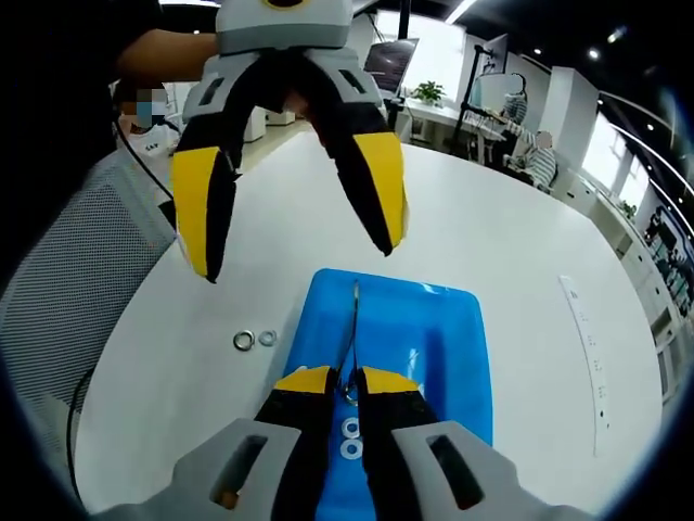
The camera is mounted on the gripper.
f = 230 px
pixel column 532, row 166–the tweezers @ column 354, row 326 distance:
217 cm.
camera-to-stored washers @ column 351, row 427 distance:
13 cm.
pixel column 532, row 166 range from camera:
136 cm.
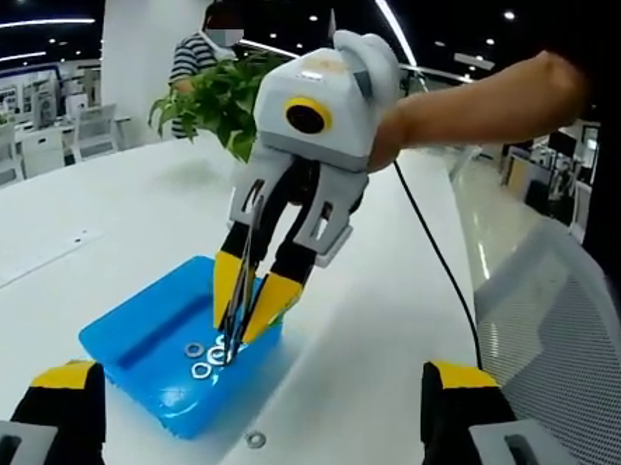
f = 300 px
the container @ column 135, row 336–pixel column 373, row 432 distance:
23 cm.
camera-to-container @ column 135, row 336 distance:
23 cm.
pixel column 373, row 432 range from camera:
20 cm.
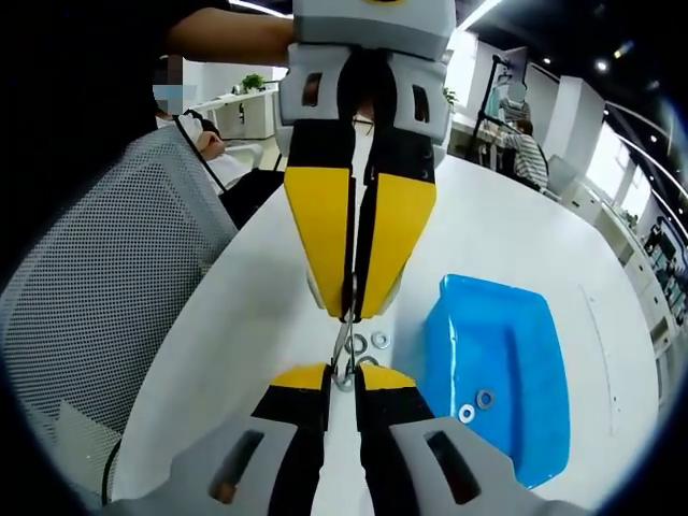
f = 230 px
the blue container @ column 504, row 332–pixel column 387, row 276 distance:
20 cm.
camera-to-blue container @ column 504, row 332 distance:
18 cm.
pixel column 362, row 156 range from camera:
46 cm.
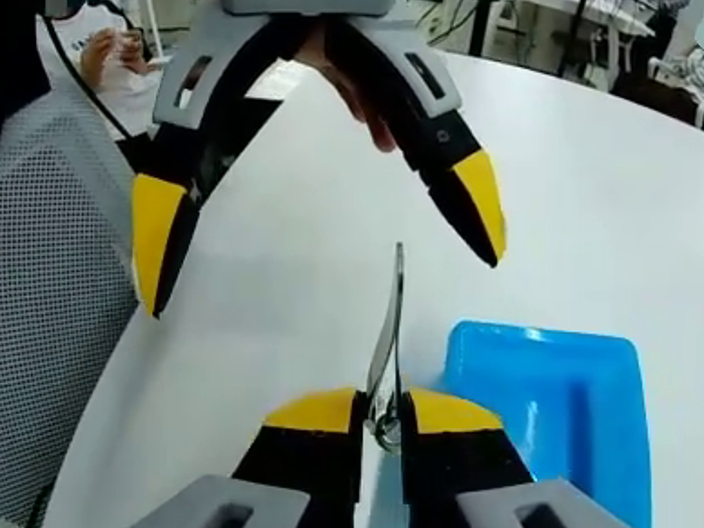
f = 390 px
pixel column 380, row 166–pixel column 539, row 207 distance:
16 cm.
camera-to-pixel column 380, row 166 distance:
37 cm.
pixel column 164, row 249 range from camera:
13 cm.
